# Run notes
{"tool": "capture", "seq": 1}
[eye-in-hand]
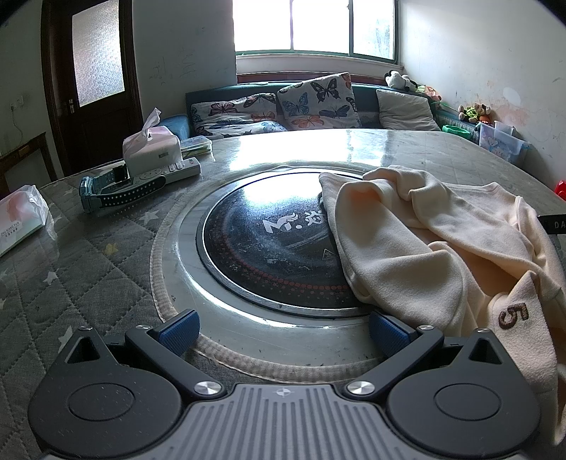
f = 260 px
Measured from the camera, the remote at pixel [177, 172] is 32.6 centimetres away.
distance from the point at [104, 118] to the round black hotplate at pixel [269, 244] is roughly 239.1 centimetres
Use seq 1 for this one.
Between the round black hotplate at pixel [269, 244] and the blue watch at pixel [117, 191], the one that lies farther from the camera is the blue watch.
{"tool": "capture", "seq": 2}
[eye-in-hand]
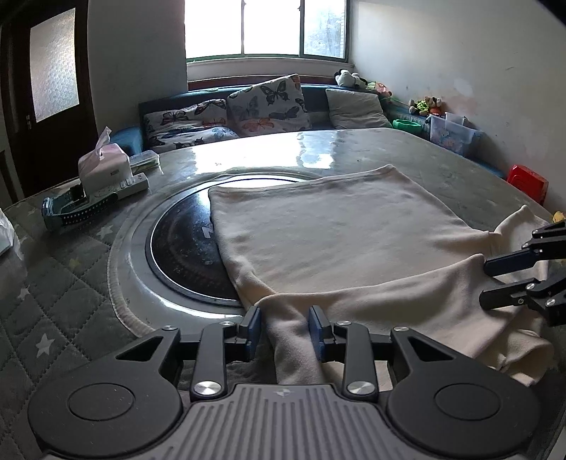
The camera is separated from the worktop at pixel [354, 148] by 50.8 centimetres.
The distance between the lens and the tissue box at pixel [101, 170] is 32.1 centimetres.
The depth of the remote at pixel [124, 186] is 32.6 centimetres.
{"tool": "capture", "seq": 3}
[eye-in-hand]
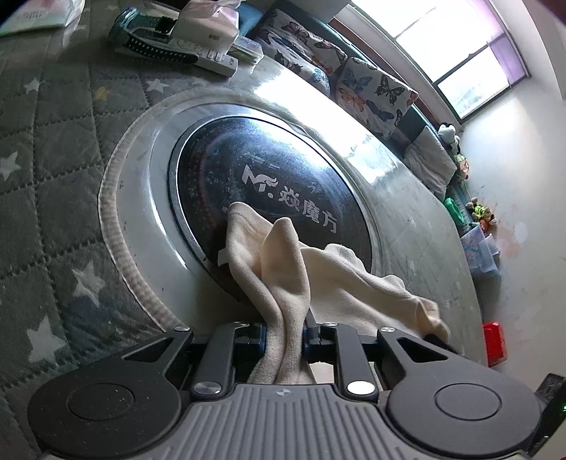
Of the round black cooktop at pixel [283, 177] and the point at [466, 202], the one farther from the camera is the point at [466, 202].
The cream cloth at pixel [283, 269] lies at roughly 15.6 centimetres from the camera.
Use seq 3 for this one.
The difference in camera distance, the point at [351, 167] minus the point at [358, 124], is -14.1 centimetres.
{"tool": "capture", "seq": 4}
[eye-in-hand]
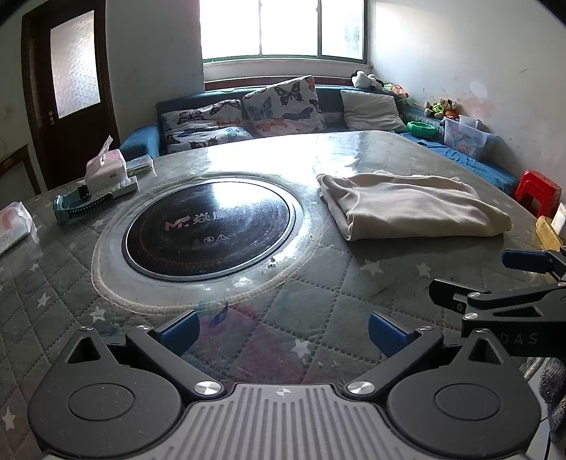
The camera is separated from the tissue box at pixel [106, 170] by 40.6 centimetres.
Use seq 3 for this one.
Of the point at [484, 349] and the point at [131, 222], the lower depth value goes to the point at [131, 222].
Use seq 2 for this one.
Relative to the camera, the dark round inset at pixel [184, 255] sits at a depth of 24.2 centimetres.
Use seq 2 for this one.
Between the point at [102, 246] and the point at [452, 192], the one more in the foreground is the point at [102, 246].
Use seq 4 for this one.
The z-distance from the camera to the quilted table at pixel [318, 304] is 22.4 centimetres.
